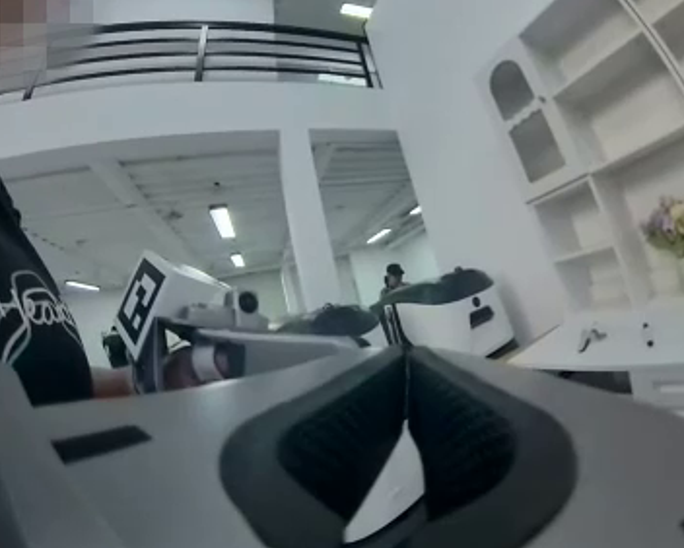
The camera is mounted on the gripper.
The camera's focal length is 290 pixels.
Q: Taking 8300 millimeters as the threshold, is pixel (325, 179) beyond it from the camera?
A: No.
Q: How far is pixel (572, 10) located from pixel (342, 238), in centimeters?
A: 441.1 centimeters.
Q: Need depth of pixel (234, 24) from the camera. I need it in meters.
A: 2.170 meters.
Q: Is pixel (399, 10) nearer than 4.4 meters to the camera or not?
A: Yes.
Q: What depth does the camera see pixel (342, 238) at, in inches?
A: 193.2 inches.
